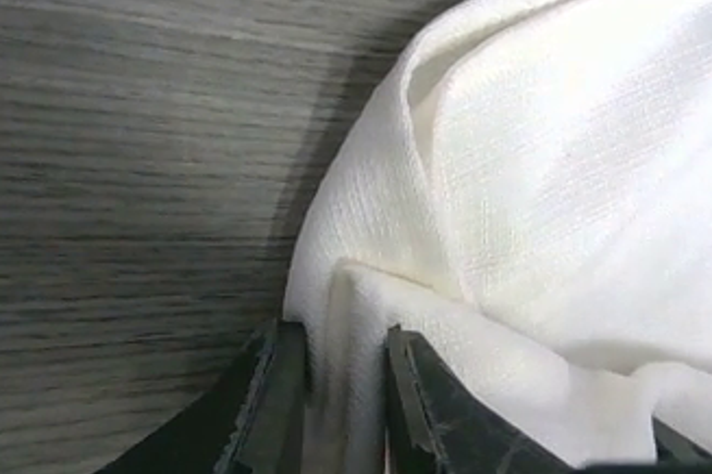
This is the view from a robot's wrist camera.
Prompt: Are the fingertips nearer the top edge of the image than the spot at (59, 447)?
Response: Yes.

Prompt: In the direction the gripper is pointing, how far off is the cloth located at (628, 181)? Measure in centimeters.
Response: 4.7 cm.

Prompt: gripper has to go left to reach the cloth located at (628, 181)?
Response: No.

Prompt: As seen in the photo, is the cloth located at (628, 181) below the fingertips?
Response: No.

